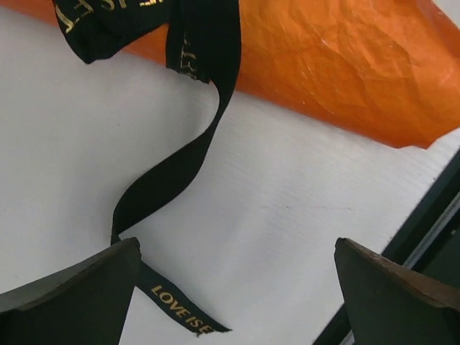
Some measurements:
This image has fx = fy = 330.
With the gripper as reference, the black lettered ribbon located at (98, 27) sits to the left.
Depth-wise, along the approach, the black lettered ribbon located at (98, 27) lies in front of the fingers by 5.5 cm.
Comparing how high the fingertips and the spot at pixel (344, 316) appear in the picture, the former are higher.
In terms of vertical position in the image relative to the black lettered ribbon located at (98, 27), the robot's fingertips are further down.
